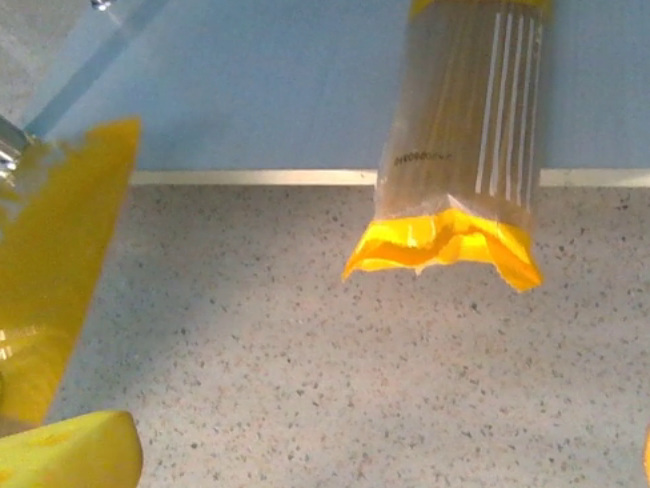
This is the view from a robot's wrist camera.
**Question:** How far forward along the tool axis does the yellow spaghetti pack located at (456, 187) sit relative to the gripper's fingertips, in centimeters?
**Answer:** 13.3 cm

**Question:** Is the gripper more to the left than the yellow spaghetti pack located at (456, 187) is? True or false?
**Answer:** True

